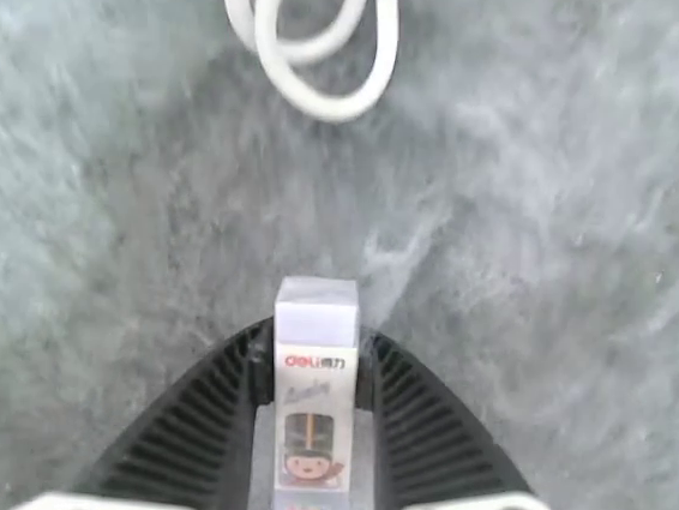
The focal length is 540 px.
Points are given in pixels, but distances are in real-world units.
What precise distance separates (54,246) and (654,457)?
0.207 metres

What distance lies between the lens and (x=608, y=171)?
17.4cm

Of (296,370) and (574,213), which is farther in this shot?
(574,213)

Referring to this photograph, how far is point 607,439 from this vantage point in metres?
0.177

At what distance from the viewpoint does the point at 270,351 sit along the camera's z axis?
121 millimetres

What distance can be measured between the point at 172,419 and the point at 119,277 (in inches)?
3.69

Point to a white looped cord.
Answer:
(317, 48)

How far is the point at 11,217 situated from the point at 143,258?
0.043m

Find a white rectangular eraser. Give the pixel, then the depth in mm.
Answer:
[313,401], 121 mm

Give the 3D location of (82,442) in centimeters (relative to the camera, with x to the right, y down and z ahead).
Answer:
(-8.3, 6.0, 17.7)

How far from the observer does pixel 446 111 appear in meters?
0.173

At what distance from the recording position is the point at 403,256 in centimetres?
17.5

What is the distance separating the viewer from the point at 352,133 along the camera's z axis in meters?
0.173

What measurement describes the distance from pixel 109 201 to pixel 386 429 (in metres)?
0.122

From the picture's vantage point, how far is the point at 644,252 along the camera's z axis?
17.5cm

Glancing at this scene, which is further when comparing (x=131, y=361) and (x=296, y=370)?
(x=131, y=361)

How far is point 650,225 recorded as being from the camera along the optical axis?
0.573 ft

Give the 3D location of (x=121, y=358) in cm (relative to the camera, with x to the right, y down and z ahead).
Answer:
(-7.0, 3.3, 17.6)
